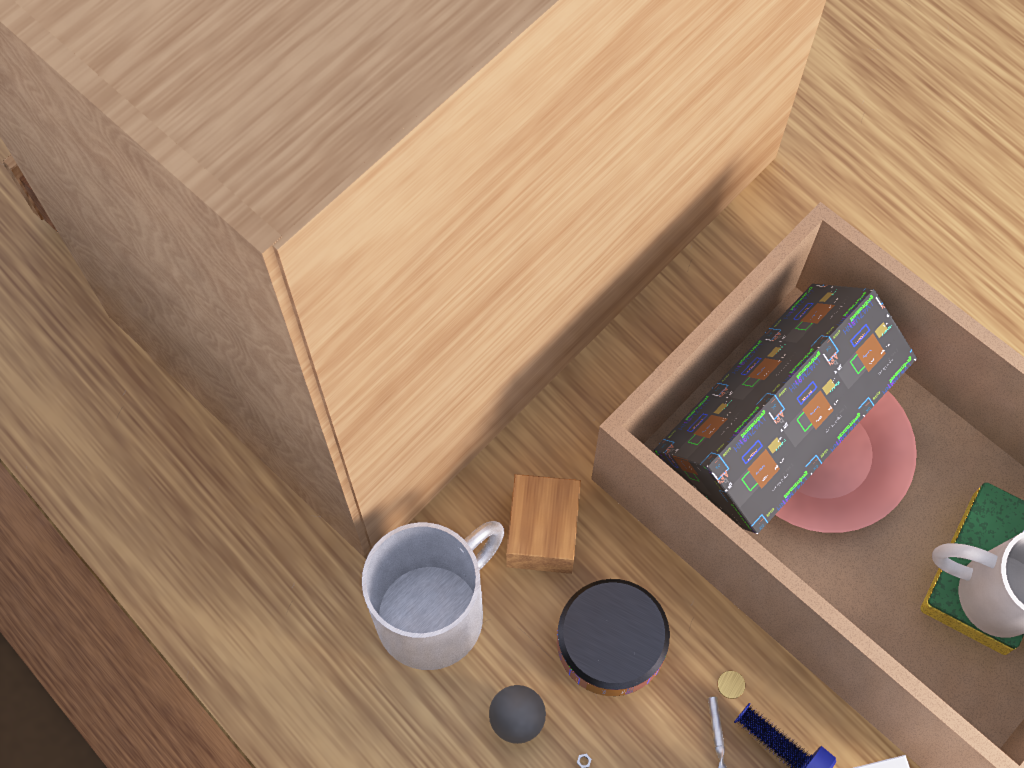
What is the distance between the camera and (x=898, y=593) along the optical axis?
1132 millimetres

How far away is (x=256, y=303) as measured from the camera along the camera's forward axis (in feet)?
2.475

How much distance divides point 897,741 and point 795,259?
0.380 m

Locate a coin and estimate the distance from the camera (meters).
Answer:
(731, 684), 1.105 meters

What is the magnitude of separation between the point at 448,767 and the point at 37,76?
59.4 cm

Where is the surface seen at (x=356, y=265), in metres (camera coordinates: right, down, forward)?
(-0.081, -0.062, 0.748)

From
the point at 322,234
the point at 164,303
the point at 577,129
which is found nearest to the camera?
the point at 322,234

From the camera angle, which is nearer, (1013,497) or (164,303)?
(164,303)

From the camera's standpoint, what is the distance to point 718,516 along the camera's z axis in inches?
40.70

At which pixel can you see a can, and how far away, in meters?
(612, 637), 1.086 meters

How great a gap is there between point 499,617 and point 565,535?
8.5 centimetres

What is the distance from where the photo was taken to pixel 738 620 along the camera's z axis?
1.126 m

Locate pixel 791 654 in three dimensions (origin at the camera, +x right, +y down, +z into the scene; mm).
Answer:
(217, 210, 1116)

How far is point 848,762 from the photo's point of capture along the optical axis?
1085 millimetres

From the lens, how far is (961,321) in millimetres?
1094

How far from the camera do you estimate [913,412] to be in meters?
1.191

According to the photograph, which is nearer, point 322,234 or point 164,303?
point 322,234

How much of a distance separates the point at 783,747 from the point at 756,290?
1.130 feet

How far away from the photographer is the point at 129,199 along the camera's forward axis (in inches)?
31.55
